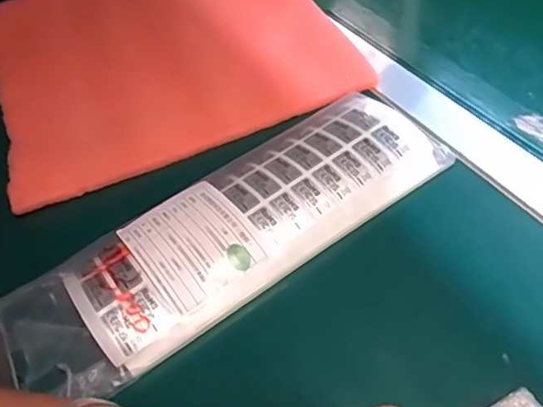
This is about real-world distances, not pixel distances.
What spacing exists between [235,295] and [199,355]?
0.045m

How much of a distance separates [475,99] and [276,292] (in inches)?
9.26

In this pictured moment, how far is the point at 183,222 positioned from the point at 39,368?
5.13 inches

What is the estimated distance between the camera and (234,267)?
0.361 meters

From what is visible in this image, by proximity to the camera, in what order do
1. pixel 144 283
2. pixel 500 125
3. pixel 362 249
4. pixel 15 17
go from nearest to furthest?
pixel 144 283, pixel 362 249, pixel 500 125, pixel 15 17

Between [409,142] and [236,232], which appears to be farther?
[409,142]

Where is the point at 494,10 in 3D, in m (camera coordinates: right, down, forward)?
(0.438, -0.379, 1.086)

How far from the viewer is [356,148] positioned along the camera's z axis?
407 mm

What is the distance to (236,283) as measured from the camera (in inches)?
14.17

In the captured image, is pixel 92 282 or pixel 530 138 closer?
pixel 92 282

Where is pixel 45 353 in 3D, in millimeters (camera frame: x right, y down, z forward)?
(-146, 97, 357)

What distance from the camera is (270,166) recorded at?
413 mm

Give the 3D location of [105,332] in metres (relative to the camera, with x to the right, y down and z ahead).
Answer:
(-0.103, 0.080, 0.343)

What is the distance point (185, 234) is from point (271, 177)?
7.5 cm

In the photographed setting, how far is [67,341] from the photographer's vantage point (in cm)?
35.8

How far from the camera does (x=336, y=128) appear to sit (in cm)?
42.8

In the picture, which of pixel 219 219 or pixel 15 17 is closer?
pixel 219 219

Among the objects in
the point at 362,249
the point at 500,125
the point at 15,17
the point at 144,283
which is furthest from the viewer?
the point at 15,17

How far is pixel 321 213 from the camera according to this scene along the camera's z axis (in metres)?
0.381

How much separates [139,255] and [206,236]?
0.047 meters

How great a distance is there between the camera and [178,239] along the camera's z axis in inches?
14.70

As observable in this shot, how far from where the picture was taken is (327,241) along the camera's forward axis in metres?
0.381

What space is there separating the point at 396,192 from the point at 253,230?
0.356 feet
